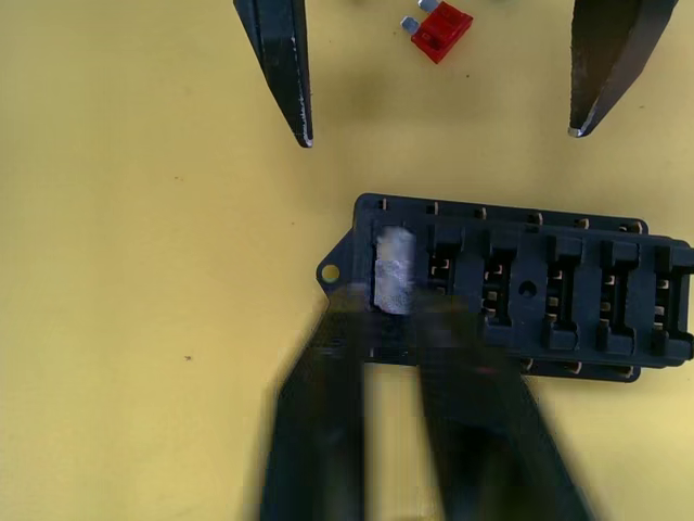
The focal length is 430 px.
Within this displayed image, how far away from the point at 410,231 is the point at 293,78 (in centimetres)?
4.7

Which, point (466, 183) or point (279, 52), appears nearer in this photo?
point (279, 52)

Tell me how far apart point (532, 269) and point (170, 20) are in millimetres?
136

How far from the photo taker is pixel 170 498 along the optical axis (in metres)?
0.124

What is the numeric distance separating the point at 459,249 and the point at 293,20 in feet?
0.220

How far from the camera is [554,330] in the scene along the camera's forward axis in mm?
109

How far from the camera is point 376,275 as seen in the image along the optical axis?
0.107 m

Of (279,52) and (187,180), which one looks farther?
(187,180)

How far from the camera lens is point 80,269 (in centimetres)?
13.1

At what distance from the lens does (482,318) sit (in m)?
0.113

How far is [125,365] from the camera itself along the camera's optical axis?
5.06 inches

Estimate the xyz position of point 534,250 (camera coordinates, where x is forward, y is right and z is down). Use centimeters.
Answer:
(11.2, 4.9, -0.2)

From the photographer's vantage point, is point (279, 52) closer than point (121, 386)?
Yes

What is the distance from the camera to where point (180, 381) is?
128 millimetres

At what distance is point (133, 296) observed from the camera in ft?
0.427

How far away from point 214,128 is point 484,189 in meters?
0.088

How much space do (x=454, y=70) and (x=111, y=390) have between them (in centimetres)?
14.7

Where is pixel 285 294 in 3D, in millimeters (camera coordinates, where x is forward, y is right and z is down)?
(130, -19, 12)

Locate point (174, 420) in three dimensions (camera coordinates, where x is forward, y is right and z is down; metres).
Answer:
(0.127, -0.052, 0.049)

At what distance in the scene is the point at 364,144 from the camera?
0.439ft

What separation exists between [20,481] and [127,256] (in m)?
0.073
